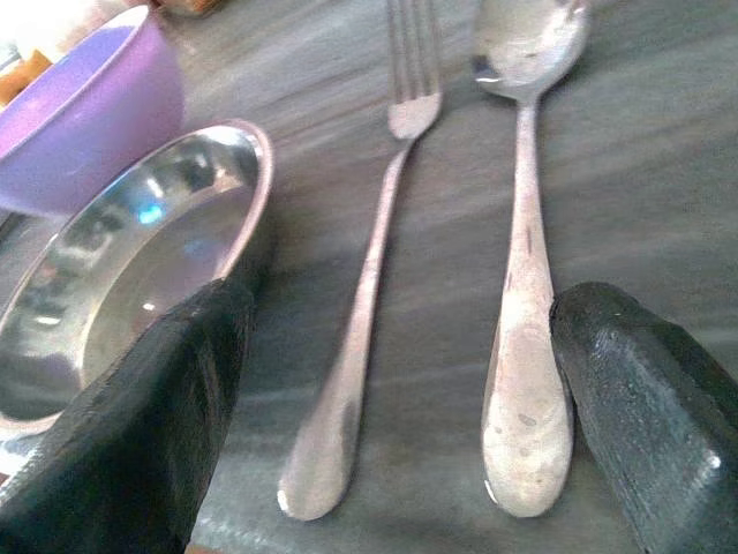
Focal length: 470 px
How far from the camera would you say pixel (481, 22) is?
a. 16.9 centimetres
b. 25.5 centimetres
a.
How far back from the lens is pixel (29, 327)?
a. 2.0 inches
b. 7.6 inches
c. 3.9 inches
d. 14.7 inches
b.
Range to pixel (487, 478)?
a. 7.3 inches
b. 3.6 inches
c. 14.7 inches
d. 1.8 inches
b.
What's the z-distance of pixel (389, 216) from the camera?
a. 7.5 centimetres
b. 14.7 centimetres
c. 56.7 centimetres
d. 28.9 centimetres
b.
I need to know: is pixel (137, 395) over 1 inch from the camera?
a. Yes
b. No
a.
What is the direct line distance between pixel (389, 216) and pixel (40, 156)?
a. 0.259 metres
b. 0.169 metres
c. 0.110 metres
b.
